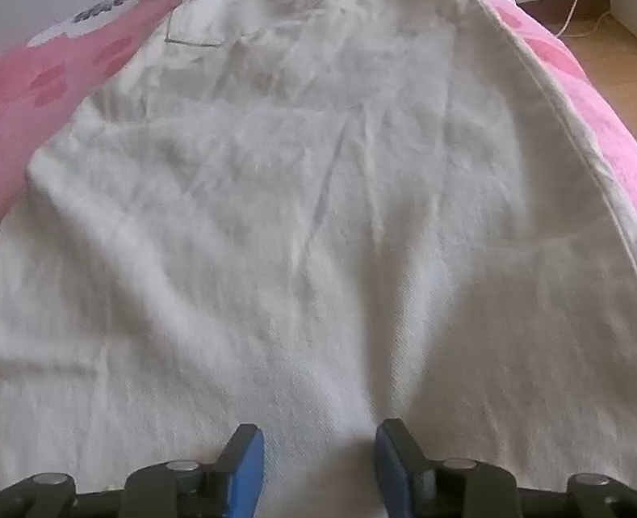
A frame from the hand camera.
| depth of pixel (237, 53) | 32.0 centimeters |
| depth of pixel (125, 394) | 16.6 centimeters |
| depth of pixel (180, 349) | 17.2 centimeters |
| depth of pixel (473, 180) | 18.6 centimeters |
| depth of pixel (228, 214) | 21.2 centimeters |
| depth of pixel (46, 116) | 42.8 centimeters |
